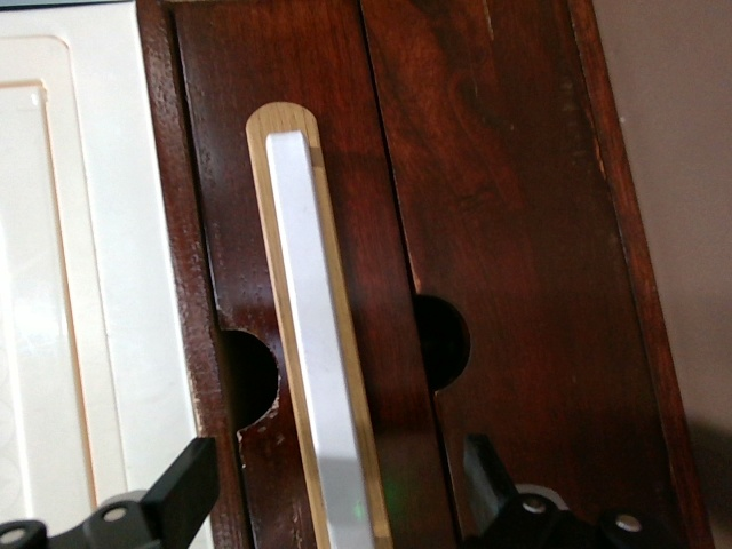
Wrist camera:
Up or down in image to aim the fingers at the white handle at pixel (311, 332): Up.
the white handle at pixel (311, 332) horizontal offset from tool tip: Left: 0.7 centimetres.
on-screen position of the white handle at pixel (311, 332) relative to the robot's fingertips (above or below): Above.
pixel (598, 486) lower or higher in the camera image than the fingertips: Lower.
